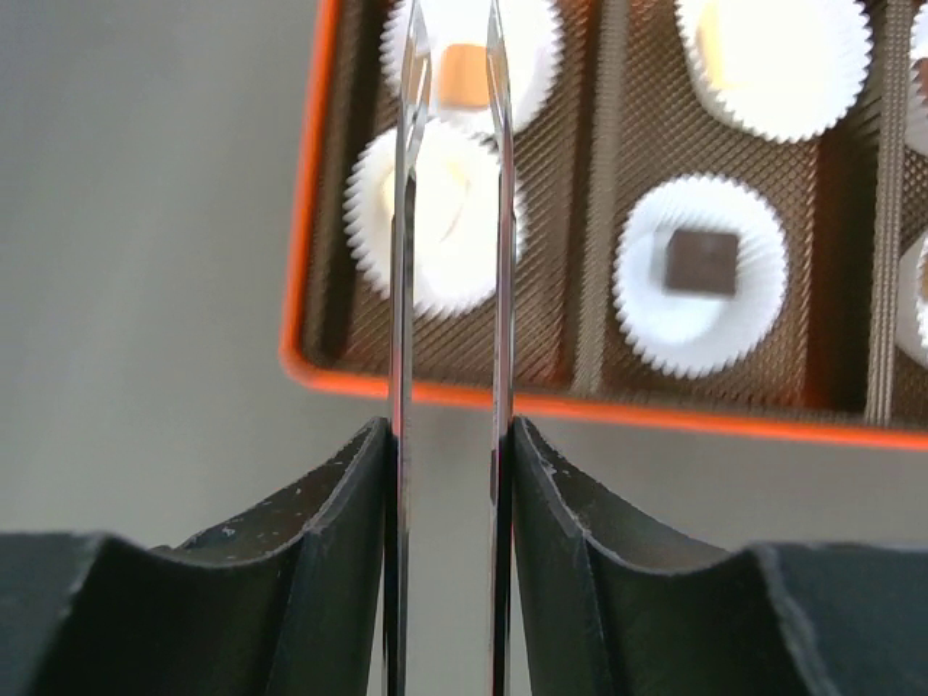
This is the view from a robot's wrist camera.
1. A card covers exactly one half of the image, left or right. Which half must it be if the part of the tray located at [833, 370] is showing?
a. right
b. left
b
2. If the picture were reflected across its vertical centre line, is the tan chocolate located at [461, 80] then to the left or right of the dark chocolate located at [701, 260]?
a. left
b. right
b
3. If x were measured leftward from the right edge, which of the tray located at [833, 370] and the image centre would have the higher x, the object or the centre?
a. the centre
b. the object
a
